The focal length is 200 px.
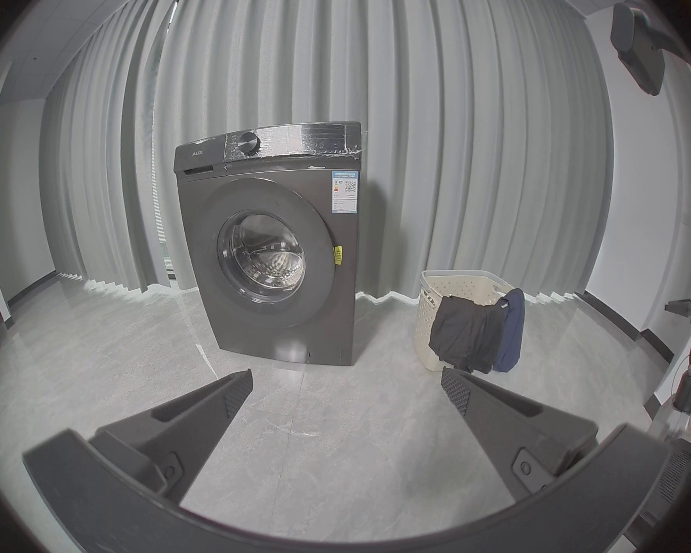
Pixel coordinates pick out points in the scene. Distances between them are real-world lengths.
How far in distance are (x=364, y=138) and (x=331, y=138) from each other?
0.605 meters

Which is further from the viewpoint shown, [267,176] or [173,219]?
[173,219]

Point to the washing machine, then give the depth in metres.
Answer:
[281, 237], 0.632 metres

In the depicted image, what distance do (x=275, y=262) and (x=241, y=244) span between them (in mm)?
140

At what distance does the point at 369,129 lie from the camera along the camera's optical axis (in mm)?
908

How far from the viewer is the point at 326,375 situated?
0.757 meters

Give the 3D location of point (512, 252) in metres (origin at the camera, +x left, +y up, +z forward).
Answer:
(-1.159, 0.157, 1.161)

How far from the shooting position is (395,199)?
1020mm

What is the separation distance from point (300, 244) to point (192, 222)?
393mm

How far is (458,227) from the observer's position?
3.390ft

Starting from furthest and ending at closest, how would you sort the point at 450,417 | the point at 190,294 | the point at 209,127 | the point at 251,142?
the point at 190,294 > the point at 209,127 > the point at 450,417 > the point at 251,142

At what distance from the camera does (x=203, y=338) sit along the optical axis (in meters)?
0.881

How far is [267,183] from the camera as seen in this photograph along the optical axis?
472 millimetres

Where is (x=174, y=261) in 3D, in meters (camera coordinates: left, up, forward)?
(1.182, 0.098, 1.143)

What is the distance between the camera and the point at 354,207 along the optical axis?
0.524 meters

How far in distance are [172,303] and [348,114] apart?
1.568 meters

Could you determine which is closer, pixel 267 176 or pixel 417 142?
pixel 267 176

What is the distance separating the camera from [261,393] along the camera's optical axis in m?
0.657
